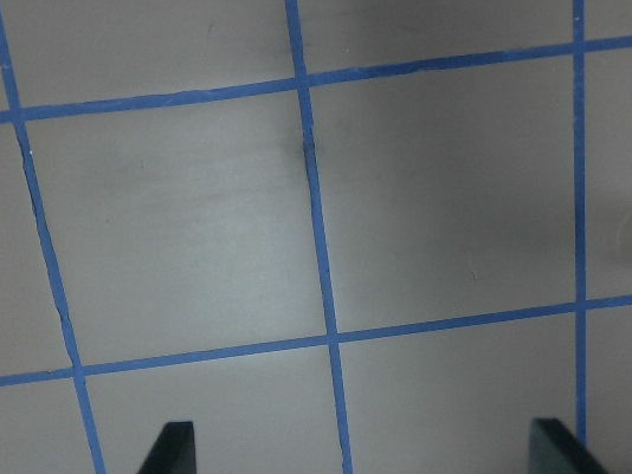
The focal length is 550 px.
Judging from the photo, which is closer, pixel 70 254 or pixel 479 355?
pixel 70 254

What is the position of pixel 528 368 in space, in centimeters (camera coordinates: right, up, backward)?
(20.8, -12.9, -53.6)

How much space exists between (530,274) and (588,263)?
0.183 feet

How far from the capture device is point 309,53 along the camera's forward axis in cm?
45.9

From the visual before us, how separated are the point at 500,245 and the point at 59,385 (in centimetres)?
43.2

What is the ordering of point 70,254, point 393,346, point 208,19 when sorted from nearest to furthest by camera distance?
point 208,19 < point 70,254 < point 393,346

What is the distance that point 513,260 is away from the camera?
51.0cm

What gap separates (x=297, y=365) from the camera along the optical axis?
0.524 metres

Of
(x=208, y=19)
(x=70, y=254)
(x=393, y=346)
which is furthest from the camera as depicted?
(x=393, y=346)

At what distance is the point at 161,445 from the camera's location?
0.431 ft

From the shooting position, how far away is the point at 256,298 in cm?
50.6

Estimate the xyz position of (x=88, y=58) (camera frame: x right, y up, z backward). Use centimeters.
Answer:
(-18.8, 14.8, -45.1)

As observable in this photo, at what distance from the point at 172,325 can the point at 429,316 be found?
0.240 metres

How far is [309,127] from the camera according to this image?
1.551ft

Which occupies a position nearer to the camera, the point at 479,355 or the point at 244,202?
the point at 244,202

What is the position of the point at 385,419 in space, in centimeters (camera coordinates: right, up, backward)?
(6.8, -18.0, -54.1)

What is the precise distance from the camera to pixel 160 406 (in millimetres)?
526

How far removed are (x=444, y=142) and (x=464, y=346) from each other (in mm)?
197

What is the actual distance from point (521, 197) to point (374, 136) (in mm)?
146

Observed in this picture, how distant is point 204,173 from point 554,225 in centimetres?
32.2

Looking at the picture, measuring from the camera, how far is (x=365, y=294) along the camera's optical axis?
511 millimetres

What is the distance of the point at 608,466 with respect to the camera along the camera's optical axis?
0.567 m
